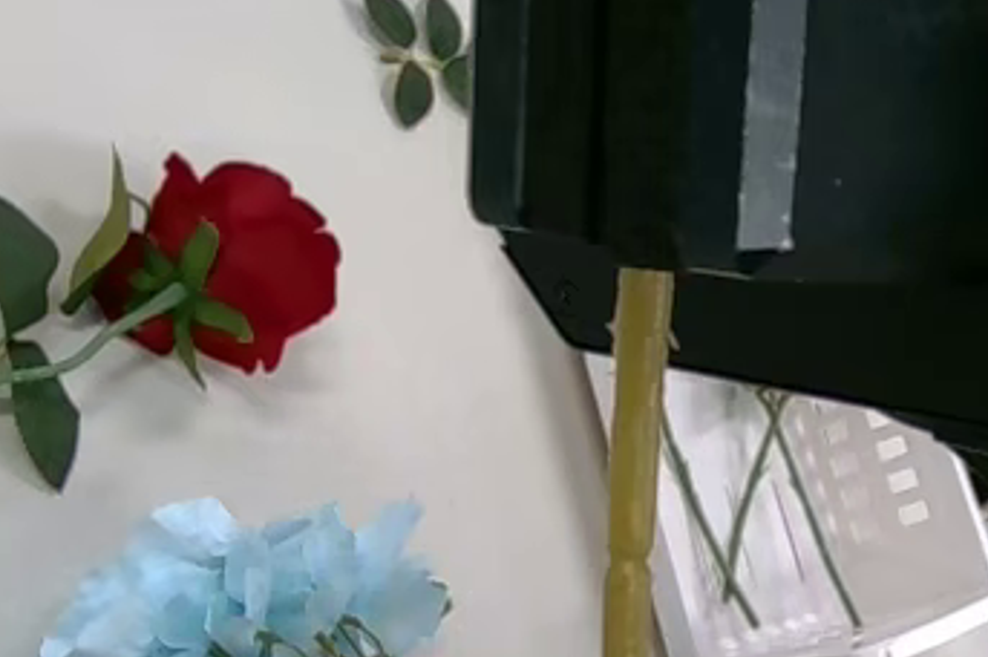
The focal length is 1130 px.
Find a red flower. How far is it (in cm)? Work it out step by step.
Position in the image: (275, 260)
Edge pixels: (194, 345), (264, 171)
Span in pixels = √((264 − 194)² + (345 − 171)²) = 188 px
Real span ≈ 8.0 cm
Distance = focal length × real span / span in pixels = 1130 × 8.0 / 188 = 48.1 cm
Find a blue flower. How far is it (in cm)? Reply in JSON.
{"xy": [194, 612], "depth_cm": 37.1}
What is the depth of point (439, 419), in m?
0.60
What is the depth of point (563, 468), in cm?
65.9
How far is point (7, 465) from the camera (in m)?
0.42
